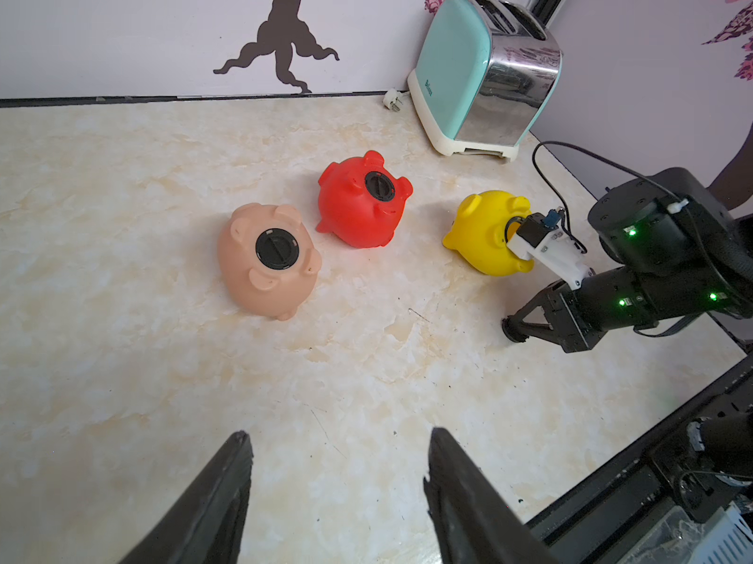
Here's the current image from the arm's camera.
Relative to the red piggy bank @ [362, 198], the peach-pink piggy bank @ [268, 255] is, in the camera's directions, 4 inches to the left, 3 inches down and 3 inches back.
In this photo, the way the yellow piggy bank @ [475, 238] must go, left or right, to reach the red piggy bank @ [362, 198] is left.
